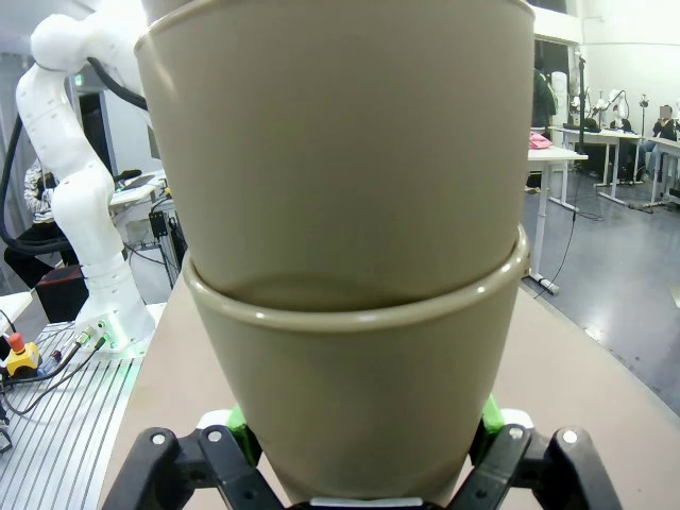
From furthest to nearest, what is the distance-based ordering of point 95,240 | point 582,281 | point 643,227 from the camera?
point 643,227, point 582,281, point 95,240

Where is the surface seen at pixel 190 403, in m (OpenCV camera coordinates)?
(-0.180, 0.167, 0.424)

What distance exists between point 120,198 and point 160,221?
362 mm

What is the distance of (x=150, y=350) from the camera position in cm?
53.0

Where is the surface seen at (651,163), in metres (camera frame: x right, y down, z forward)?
(3.937, -1.287, 3.605)

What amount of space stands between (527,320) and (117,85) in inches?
34.74

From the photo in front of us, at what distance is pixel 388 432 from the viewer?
8.0cm

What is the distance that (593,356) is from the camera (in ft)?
1.35

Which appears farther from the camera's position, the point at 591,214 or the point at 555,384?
the point at 591,214

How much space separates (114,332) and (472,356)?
2.824 feet

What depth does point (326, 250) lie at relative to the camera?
0.06 m

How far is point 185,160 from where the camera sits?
0.205ft

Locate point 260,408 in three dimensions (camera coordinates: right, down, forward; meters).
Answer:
(-0.018, 0.034, 0.085)

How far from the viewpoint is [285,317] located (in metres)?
0.07

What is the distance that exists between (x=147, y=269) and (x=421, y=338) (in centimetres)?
265.7

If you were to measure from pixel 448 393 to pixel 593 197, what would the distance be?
4875 mm

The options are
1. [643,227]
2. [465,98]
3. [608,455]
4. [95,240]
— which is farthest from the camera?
[643,227]

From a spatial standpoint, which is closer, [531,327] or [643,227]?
[531,327]

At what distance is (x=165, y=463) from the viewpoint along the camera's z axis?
80 millimetres

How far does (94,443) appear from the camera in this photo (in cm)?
51.7

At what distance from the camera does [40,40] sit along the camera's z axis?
0.48 meters

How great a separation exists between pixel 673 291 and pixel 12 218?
5718 mm
